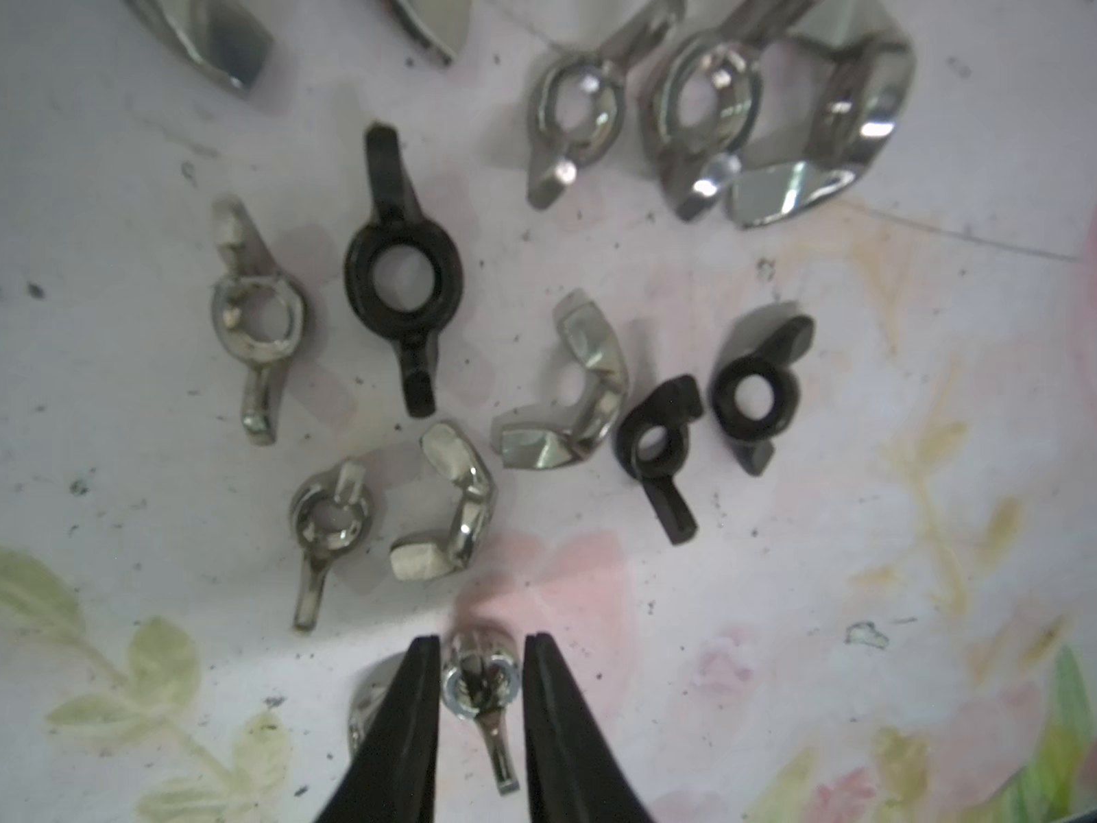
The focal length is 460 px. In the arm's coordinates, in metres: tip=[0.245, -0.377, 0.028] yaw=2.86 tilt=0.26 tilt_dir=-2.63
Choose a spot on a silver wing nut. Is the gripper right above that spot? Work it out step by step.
Silver wing nut: at (478, 689)
Going straight down, the gripper lands at: (471, 610)
Gap right in the picture ≈ 0.001 m
Gap up in the picture ≈ -0.016 m
Picture right, in the arm's axes = (cos(yaw), sin(yaw)) = (cos(2.86), sin(2.86)) = (-0.961, 0.278)
Picture up, in the arm's axes = (-sin(yaw), cos(yaw)) = (-0.278, -0.961)
Move = gap right · picture right + gap up · picture up = 0.001 · (-0.961, 0.278) + (-0.016) · (-0.278, -0.961) = (0.003, 0.016) m
New position = tip + move = (0.245, -0.377) + (0.003, 0.016) = (0.248, -0.361) m
Length of the move = √(0.003² + 0.016²) = 0.016 m
Lined up (within 0.02 m)? 0.016 < 0.02, so yes
